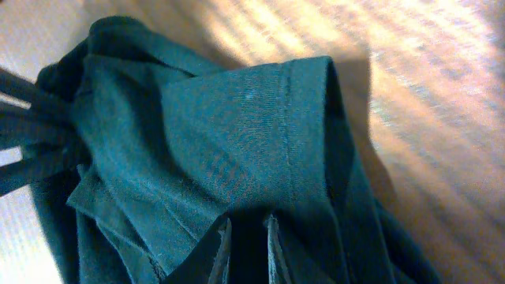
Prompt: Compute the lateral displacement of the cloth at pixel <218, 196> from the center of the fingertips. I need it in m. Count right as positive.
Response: -0.012

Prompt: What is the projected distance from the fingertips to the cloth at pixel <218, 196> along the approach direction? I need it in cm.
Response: 0.6

